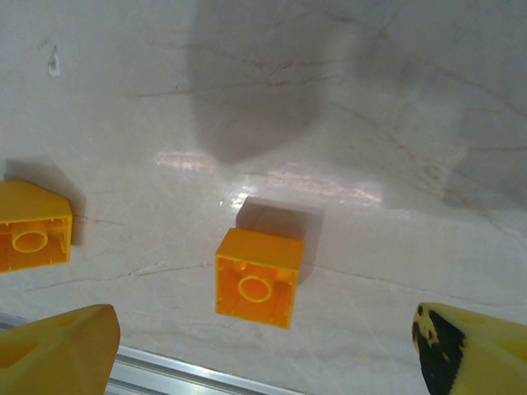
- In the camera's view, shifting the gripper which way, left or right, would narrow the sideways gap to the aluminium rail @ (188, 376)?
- Left
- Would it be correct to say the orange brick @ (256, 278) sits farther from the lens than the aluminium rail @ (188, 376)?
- No
